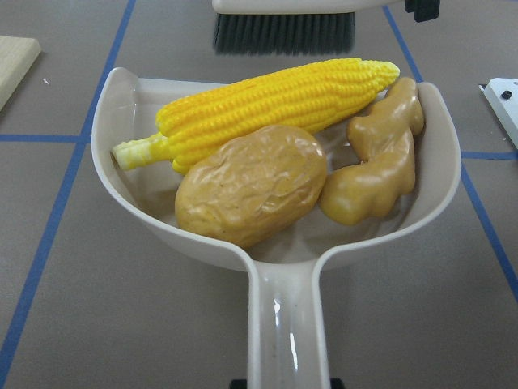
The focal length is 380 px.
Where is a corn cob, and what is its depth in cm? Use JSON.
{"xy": [312, 96], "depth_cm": 23.6}
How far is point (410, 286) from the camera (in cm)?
32.7
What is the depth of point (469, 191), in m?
0.403
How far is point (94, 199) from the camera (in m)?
0.359
